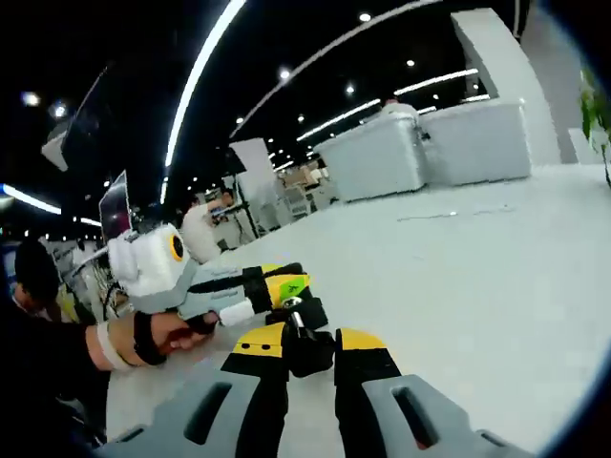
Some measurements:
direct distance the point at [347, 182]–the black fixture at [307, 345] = 0.791 m.
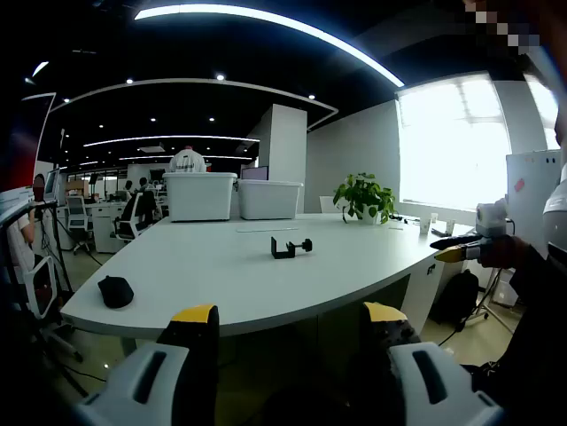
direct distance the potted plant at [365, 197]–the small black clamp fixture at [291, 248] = 0.763 m.
